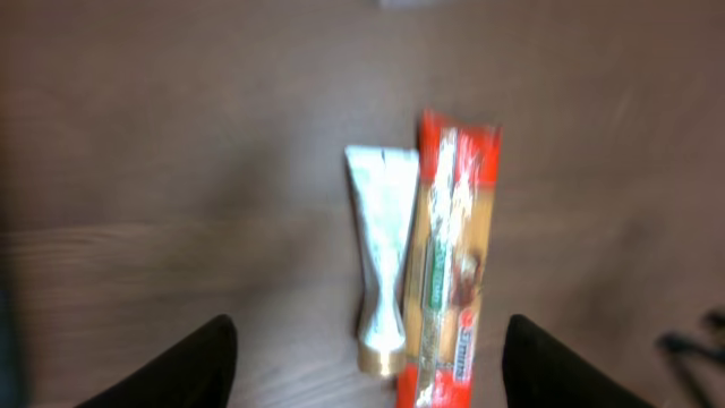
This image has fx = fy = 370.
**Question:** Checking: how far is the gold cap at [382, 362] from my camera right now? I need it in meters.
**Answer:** About 0.329 meters.

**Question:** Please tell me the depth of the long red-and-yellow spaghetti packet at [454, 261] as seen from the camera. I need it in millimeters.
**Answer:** The camera is 345 millimeters from the long red-and-yellow spaghetti packet at [454, 261].

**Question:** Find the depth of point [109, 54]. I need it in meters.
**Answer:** Close to 0.302 meters.

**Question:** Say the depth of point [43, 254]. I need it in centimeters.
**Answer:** Point [43, 254] sits about 31.1 centimeters away.

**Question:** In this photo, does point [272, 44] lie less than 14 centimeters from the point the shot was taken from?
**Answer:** No.

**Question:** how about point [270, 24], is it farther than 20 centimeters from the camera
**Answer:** Yes.

